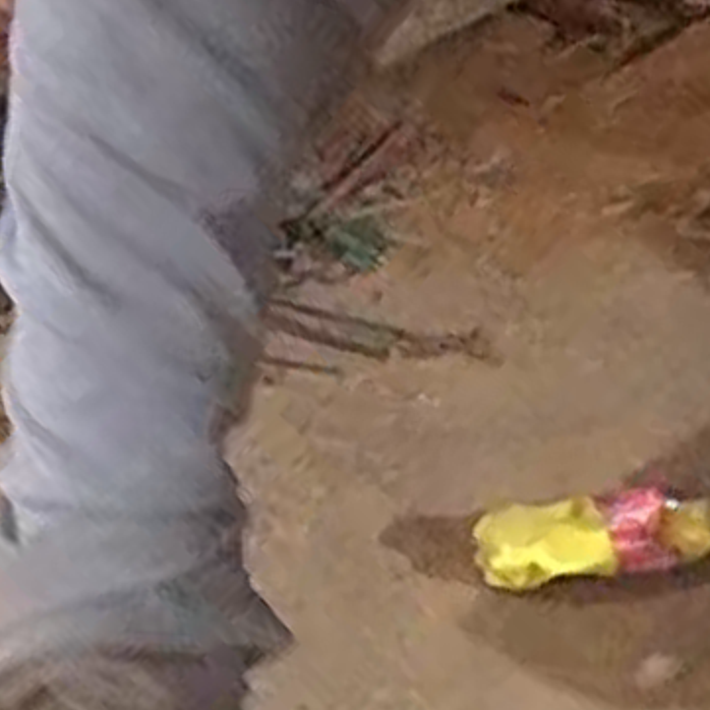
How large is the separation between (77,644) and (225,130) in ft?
0.462

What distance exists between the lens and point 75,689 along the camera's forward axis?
0.378 meters

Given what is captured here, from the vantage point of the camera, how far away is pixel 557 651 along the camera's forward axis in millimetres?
1639

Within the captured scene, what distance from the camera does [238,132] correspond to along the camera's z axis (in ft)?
1.254

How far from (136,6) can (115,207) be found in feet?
0.173

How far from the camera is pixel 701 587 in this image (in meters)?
1.709

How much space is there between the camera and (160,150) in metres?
0.384

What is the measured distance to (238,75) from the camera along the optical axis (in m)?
0.384

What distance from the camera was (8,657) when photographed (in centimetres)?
38.5

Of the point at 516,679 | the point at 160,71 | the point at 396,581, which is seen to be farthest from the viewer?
the point at 396,581

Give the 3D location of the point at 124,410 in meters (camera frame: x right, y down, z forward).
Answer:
(-0.062, 0.015, 0.389)

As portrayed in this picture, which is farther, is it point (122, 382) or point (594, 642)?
point (594, 642)

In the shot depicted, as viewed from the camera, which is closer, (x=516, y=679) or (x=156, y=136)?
(x=156, y=136)

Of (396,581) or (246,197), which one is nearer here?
(246,197)

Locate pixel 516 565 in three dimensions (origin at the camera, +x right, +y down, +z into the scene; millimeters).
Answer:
(192, 251, 1717)

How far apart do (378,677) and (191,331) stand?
1322mm

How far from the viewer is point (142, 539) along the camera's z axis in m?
0.386

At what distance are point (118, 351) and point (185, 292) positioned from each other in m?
0.024

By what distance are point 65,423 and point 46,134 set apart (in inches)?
3.03

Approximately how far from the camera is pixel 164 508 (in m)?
0.390

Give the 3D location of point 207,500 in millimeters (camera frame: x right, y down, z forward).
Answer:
(-41, 40, 395)

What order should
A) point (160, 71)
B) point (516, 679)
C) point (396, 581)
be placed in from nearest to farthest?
point (160, 71), point (516, 679), point (396, 581)

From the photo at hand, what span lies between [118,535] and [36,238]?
0.083 metres
